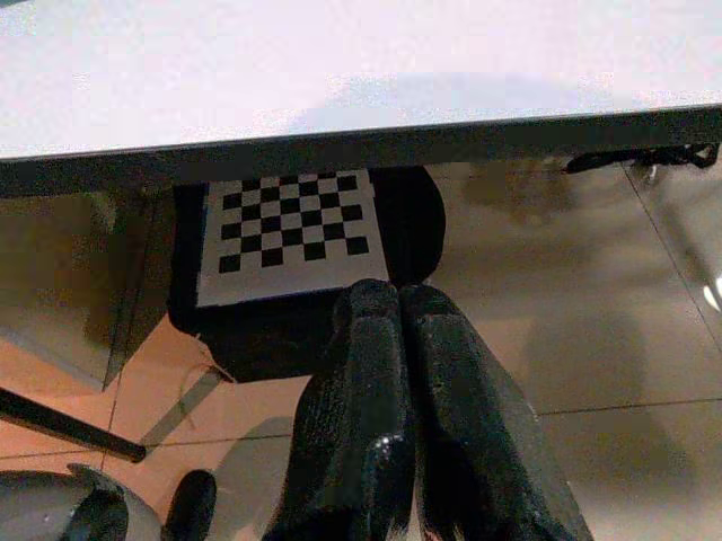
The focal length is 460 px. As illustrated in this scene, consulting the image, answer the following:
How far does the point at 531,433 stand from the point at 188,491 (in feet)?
2.497

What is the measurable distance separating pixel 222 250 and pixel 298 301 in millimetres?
146

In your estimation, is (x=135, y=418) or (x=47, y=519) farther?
(x=135, y=418)

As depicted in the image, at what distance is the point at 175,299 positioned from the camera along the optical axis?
62.8 cm

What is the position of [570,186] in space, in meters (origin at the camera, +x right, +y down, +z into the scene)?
(0.473, -0.170, 0.992)

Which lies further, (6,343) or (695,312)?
(695,312)

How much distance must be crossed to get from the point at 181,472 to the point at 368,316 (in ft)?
2.592

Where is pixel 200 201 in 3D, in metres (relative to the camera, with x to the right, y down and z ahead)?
(-0.253, -0.100, 0.730)

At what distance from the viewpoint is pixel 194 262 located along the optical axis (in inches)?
26.17

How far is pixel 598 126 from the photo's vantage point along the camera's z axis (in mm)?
152

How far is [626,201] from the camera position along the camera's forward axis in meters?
0.962

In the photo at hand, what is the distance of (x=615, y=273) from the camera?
0.876 m

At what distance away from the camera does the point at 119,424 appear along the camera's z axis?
0.779 metres

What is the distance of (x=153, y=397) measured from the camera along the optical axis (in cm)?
80.0

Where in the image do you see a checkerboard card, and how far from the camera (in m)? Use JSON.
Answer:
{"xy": [292, 231], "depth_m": 0.677}

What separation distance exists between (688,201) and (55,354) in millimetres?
1236

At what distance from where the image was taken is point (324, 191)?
2.342 ft

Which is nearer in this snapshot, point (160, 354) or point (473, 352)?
point (473, 352)
